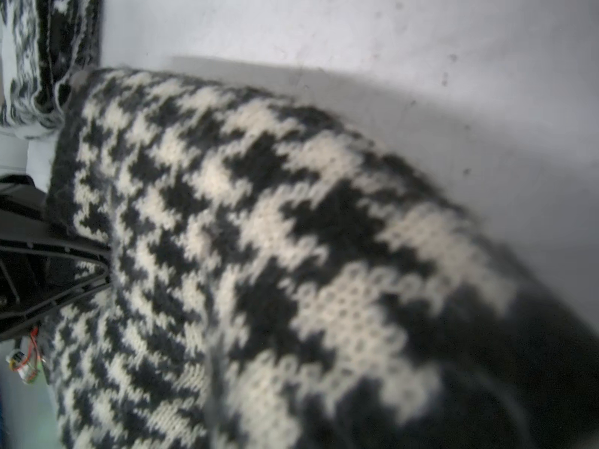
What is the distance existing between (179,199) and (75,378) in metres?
0.135

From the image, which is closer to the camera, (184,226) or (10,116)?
(184,226)

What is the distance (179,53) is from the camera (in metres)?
0.151

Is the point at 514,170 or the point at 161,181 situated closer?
the point at 514,170

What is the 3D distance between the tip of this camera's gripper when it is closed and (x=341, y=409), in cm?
4.3

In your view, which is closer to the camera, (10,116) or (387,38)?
(387,38)

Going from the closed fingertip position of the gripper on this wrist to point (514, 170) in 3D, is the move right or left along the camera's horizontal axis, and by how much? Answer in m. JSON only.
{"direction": "right", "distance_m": 0.064}

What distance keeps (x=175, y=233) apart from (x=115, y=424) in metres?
0.103

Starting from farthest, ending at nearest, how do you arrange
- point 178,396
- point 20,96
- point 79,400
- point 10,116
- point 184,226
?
1. point 10,116
2. point 20,96
3. point 79,400
4. point 184,226
5. point 178,396

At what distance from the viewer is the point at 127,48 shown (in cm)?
19.6

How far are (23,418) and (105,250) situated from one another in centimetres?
48.3

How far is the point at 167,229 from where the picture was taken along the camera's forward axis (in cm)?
9.3

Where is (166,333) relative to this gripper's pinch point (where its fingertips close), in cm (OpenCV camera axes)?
(-4.5, -0.8, 0.5)

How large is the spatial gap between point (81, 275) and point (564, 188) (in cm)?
20.0

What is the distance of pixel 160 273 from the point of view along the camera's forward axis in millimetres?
97

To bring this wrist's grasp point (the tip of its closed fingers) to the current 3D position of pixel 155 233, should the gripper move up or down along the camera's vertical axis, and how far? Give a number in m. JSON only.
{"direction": "up", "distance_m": 0.047}

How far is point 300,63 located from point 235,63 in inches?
1.60

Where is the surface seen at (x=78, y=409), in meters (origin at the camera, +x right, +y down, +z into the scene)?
(-0.129, 0.101, 0.131)

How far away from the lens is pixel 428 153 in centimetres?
8.0

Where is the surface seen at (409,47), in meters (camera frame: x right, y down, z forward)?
(0.033, -0.052, 0.083)

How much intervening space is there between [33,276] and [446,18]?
8.22 inches

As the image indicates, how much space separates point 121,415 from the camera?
4.46 inches

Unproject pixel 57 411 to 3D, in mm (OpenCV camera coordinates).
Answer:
(-157, 114, 145)

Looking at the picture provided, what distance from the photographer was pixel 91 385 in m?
0.125

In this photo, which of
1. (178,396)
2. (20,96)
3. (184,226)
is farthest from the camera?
(20,96)

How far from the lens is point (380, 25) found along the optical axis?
0.088 meters

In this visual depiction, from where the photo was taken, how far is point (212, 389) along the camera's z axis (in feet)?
0.261
